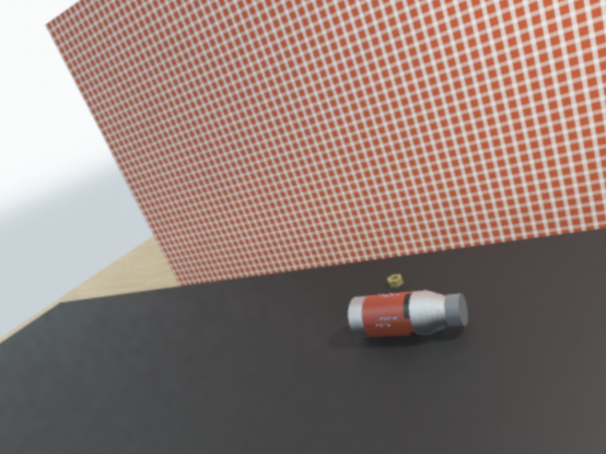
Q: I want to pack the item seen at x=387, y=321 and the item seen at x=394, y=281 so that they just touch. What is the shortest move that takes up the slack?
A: About 0.07 m.
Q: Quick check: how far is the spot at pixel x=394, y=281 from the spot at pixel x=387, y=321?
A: About 0.12 m.
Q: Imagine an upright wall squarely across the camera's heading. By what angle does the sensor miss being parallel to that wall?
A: About 17 deg.
